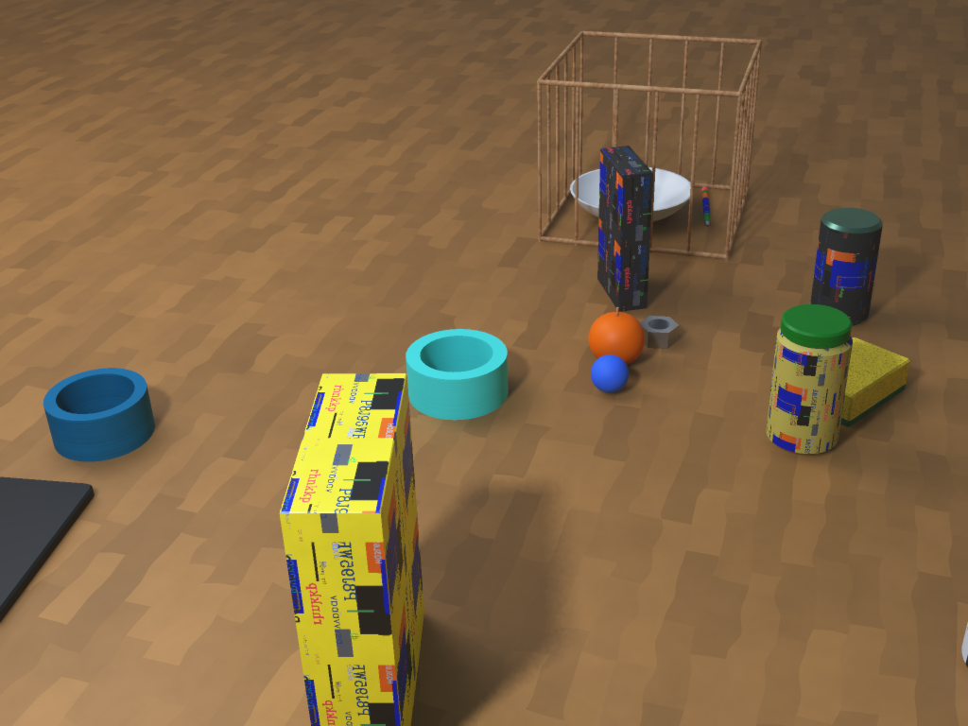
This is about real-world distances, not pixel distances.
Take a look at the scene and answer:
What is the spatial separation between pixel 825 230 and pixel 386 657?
2.542ft

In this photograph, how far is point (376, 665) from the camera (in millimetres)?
750

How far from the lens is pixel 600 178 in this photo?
4.524ft

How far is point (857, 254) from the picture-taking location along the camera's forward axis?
1.278 meters

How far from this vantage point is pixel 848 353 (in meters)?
1.062

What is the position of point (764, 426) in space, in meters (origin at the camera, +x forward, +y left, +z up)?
(1.157, -0.279, -0.063)

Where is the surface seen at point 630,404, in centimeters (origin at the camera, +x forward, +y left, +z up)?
(120.0, -15.2, -4.2)

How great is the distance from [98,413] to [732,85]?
1.405 meters

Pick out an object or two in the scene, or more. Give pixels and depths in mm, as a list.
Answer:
- pen (706,206): 1617 mm
- box (356,552): 703 mm

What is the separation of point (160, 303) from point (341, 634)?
796mm

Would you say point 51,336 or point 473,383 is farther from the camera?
point 51,336

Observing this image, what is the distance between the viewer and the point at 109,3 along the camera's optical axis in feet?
9.292

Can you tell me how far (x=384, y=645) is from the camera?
74.1 centimetres

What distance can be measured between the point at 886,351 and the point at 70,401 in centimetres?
83.9

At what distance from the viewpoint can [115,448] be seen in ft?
3.738

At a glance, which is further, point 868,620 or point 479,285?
point 479,285

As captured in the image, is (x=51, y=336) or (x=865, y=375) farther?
(x=51, y=336)

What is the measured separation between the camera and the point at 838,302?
4.300 feet
